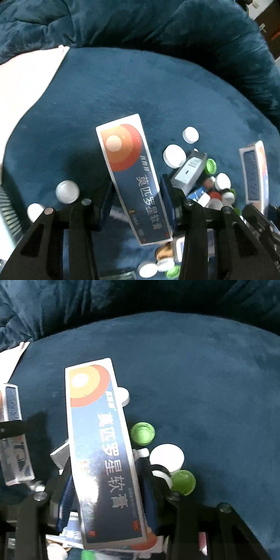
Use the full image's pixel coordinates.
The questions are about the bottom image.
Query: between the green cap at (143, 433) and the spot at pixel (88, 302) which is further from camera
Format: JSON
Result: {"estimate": "spot at pixel (88, 302)"}
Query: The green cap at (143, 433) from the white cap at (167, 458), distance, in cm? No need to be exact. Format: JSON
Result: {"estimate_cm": 5}
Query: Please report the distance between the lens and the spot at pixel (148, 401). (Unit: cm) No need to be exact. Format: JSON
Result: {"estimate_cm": 26}
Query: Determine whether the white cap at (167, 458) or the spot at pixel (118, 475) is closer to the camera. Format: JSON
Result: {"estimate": "spot at pixel (118, 475)"}
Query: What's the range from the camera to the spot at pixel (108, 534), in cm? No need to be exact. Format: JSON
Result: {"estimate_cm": 8}
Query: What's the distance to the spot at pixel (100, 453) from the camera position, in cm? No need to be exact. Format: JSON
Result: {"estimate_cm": 10}
